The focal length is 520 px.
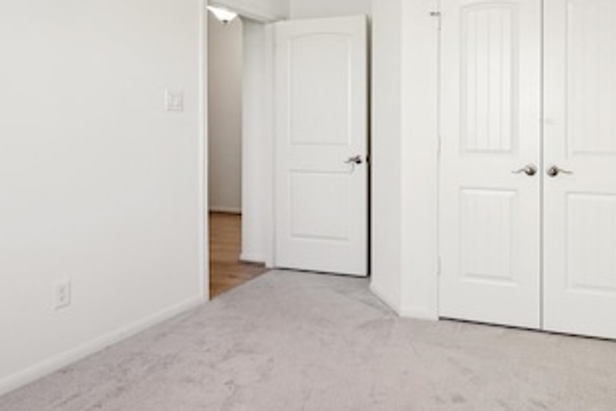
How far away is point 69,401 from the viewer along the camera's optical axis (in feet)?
8.74

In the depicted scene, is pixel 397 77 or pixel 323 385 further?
pixel 397 77

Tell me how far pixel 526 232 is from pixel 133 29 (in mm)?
2565

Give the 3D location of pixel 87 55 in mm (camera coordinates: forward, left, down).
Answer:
(2901, 1113, -809)

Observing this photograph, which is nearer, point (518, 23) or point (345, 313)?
point (518, 23)

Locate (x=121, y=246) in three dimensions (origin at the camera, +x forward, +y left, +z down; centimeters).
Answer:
(325, 99, 19)

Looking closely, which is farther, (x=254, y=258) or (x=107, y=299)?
(x=254, y=258)

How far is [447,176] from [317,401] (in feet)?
4.73

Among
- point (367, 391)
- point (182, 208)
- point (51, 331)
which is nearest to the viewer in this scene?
point (367, 391)

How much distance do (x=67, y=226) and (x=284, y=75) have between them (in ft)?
6.58

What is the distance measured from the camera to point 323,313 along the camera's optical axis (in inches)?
138

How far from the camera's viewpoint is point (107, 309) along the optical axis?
322 centimetres

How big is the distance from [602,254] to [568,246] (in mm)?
187

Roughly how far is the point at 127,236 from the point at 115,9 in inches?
50.3

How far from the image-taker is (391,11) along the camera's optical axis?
3.19 meters

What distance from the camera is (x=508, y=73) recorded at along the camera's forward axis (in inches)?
111

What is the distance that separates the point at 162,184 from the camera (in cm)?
344

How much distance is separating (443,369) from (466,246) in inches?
31.1

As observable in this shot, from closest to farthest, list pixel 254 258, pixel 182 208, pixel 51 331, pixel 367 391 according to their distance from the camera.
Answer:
pixel 367 391
pixel 51 331
pixel 182 208
pixel 254 258

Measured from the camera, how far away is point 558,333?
114 inches

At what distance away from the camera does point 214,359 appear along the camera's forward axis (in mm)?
2957

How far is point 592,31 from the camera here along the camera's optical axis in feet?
8.27

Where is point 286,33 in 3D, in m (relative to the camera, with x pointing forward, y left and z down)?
(4.18, 0.15, -1.42)
